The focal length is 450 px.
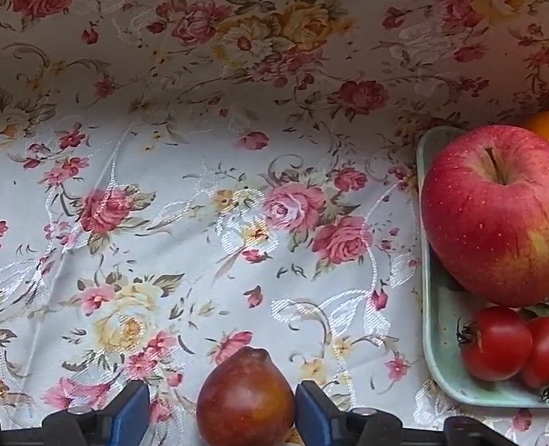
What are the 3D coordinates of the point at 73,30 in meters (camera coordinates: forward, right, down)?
(0.178, -0.089, -0.092)

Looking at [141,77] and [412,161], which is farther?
[412,161]

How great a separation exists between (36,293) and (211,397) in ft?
0.275

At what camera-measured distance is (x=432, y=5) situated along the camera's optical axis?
16.5 cm

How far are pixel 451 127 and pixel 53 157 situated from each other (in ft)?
0.678

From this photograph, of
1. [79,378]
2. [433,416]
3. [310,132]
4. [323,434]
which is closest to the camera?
[323,434]

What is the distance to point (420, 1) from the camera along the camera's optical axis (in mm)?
165

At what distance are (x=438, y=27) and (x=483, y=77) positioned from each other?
1.67 inches

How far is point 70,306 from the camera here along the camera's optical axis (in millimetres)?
163

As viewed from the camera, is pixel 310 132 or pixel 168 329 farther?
pixel 310 132

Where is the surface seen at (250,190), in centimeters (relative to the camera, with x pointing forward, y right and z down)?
(20.1, -1.0, -1.5)

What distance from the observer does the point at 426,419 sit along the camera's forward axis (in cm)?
17.7

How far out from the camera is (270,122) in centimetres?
22.1

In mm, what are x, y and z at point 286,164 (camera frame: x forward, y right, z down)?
(211, 6, -28)

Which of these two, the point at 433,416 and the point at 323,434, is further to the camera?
the point at 433,416

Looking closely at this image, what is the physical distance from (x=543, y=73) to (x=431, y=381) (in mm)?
165

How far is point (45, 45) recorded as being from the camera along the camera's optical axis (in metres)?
0.182

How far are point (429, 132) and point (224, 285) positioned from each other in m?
0.139

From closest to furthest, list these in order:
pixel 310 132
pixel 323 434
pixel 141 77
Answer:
pixel 323 434
pixel 141 77
pixel 310 132

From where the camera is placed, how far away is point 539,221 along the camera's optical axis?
0.472 feet

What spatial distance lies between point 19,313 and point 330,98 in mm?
175

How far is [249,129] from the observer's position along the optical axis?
0.713ft

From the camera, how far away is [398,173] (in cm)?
22.6
